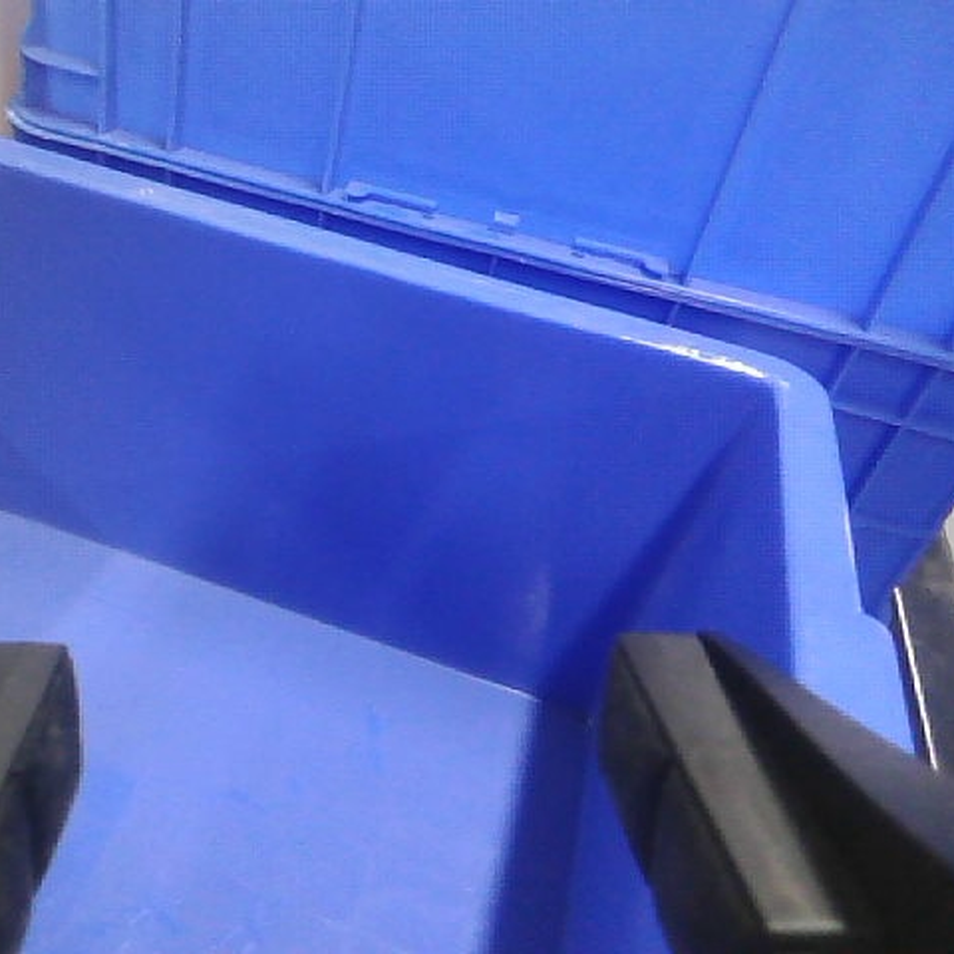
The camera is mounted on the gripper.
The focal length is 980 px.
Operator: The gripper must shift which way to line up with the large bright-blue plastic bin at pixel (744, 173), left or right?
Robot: right
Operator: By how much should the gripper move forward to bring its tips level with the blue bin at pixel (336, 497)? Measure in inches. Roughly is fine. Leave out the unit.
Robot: 10
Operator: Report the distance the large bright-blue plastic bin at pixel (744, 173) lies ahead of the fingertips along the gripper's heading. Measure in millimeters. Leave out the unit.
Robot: 255
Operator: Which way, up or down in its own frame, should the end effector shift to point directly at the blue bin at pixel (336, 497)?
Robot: down
